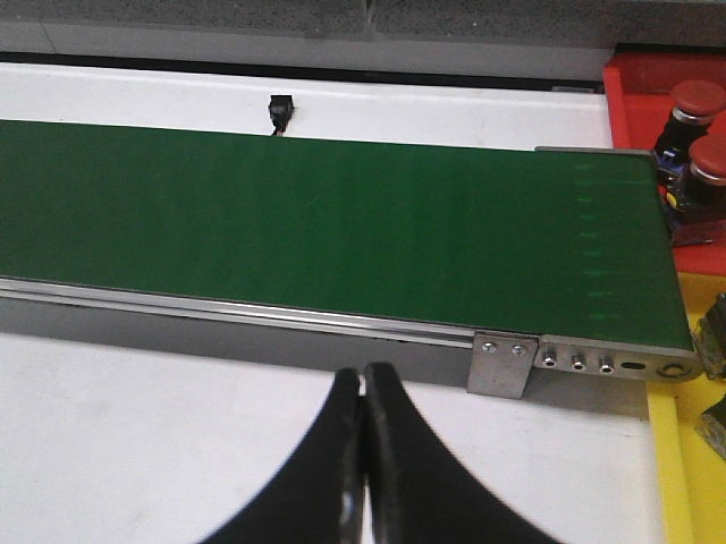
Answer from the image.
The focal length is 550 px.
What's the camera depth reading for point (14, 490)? 12.7 in
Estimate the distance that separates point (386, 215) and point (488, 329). 4.0 in
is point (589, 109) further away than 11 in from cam yes
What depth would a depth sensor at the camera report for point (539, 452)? 12.8 in
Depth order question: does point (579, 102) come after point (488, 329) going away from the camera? yes
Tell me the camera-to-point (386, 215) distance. 14.0 in
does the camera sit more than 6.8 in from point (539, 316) yes
